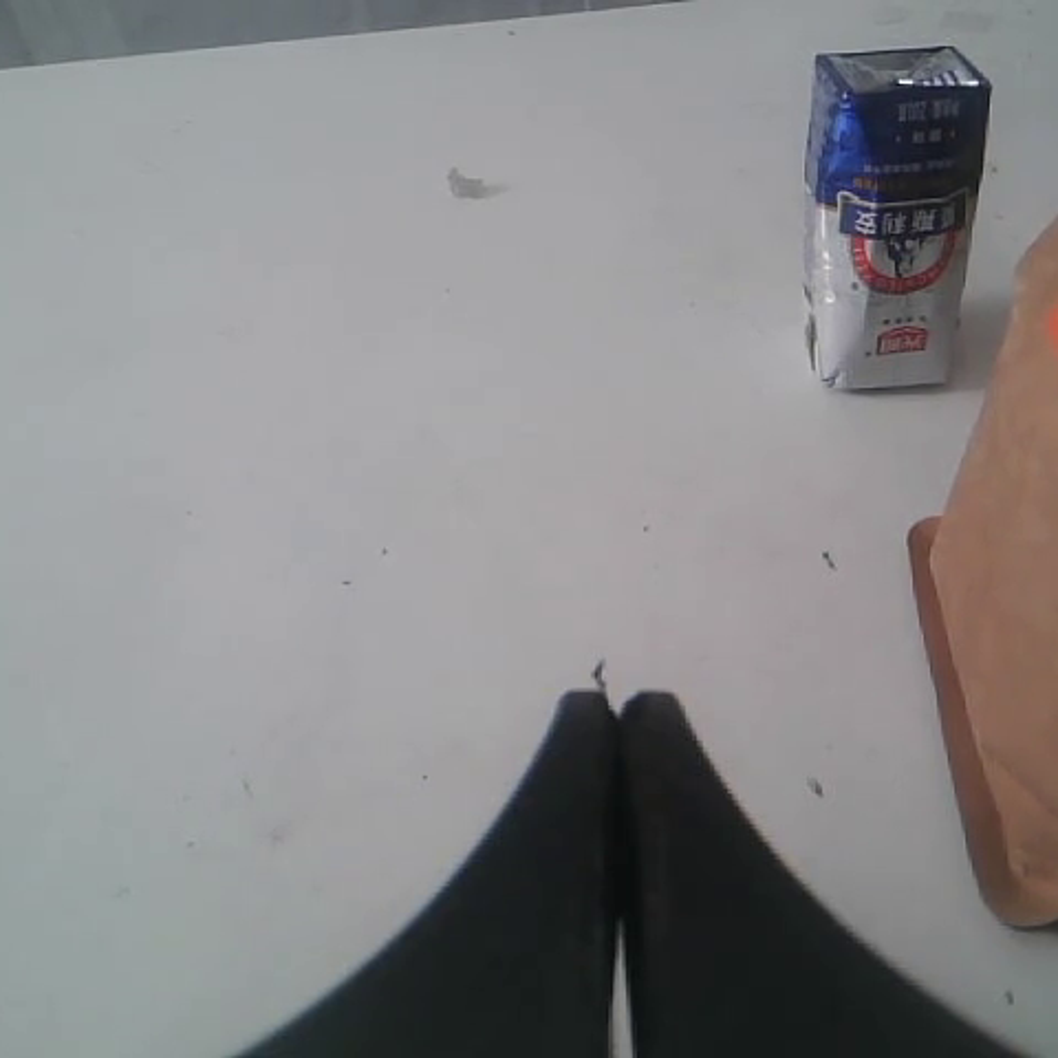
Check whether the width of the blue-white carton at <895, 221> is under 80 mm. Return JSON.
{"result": true}
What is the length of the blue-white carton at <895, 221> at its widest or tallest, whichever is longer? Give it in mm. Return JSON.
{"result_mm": 104}
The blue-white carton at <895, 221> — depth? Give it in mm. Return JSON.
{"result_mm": 320}
